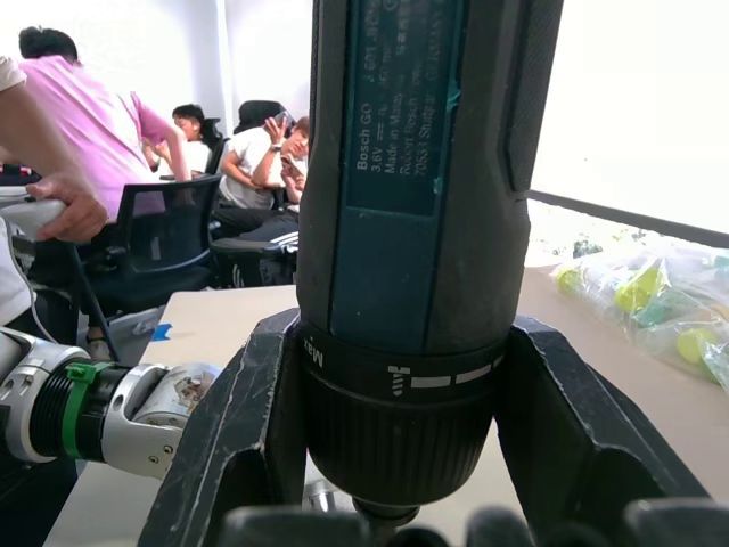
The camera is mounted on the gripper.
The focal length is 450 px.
Compared to the point at (328, 399), how much farther from the lens is the point at (111, 386)? Answer: Roughly 17.9 cm
how about the electric screwdriver at (415, 229), is it farther than 4.2 cm from the camera Answer: Yes
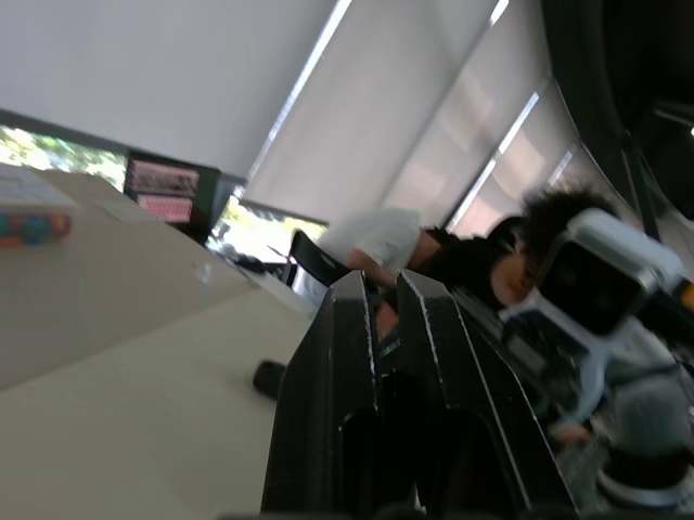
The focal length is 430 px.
Compared to the point at (21, 392), how much farther from the lens is the point at (71, 360)? Answer: Roughly 5.4 cm
how about the point at (557, 254), is it farther than 43 cm from the camera Answer: No
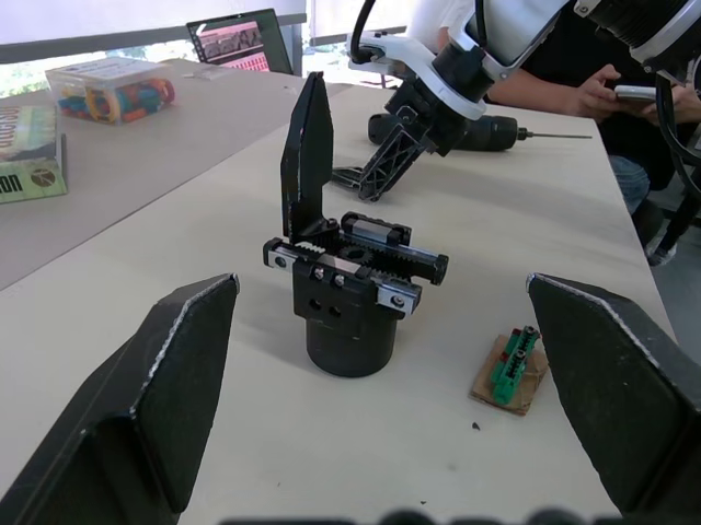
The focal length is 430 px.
how about the point at (168, 467), is it farther than 10 cm from the camera Answer: No
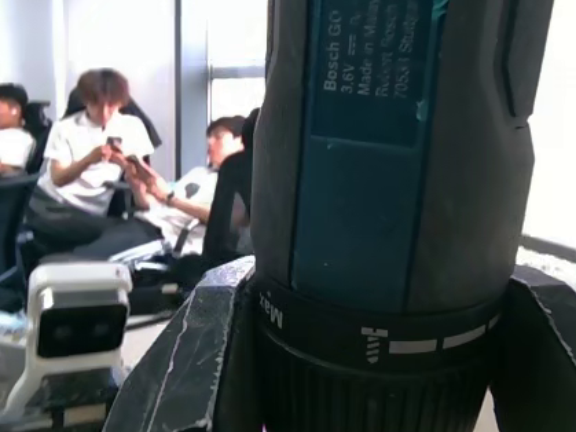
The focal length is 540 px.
how about the electric screwdriver at (408, 160), is it farther than 10 cm from the camera Answer: No
